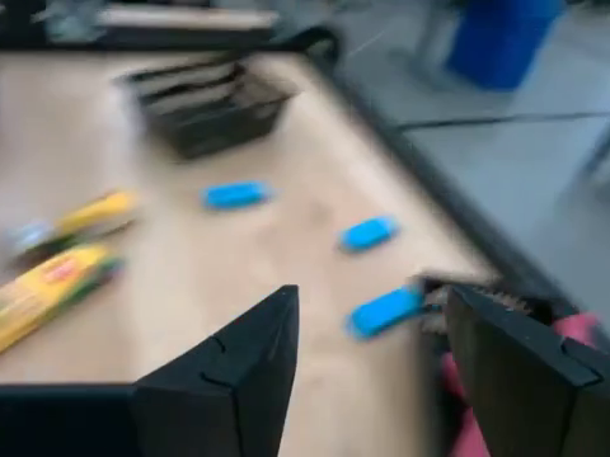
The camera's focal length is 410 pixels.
Given the spot at pixel (140, 268) and the spot at pixel (71, 348), return the one closer to the camera. Answer: The spot at pixel (71, 348).
Please report the distance between the lens and the spot at pixel (304, 325). Round it. Answer: 12 inches.
How far is the spot at pixel (120, 57) away from the spot at pixel (309, 271)? Round it. Answer: 17 inches.
